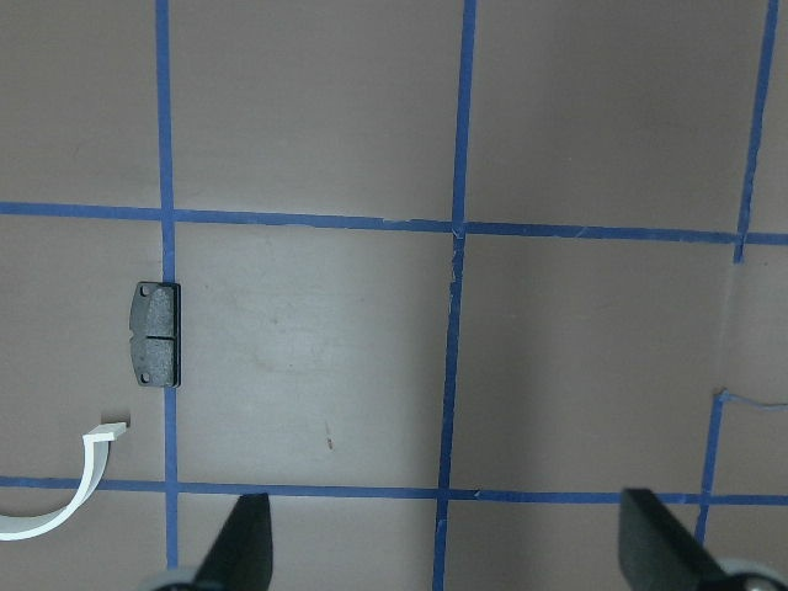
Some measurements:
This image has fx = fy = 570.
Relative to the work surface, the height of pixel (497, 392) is 0 centimetres.
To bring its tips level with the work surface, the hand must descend 33 centimetres.
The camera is 48 centimetres above the work surface.
